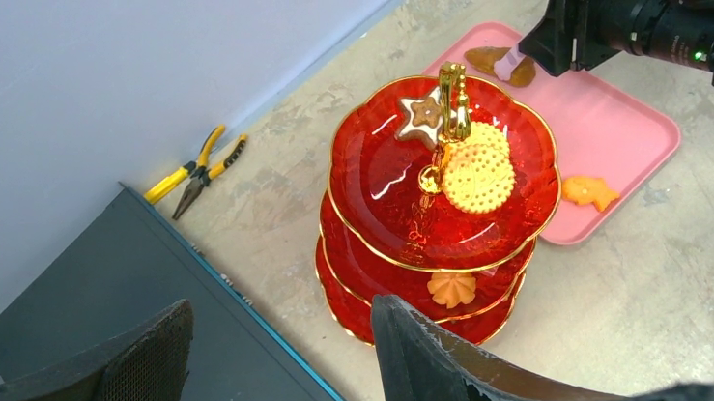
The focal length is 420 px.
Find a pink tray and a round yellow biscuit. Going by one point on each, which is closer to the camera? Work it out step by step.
Pink tray: pixel (615, 137), depth: about 51.4 cm
Round yellow biscuit: pixel (479, 173), depth: about 28.7 cm
Compare the depths: 28.7 < 51.4
Closer to the camera: round yellow biscuit
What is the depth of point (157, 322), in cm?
11.4
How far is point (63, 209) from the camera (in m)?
0.572
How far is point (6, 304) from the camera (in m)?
0.582
